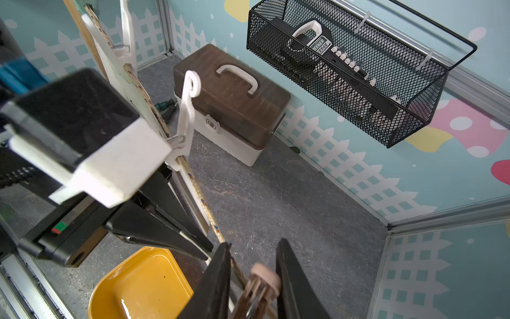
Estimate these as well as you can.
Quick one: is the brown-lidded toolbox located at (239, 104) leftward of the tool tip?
Yes
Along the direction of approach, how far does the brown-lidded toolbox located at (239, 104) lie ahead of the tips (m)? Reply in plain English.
Ignoring sideways offset, the brown-lidded toolbox located at (239, 104) is ahead of the fingertips along the tool axis by 0.418 m.
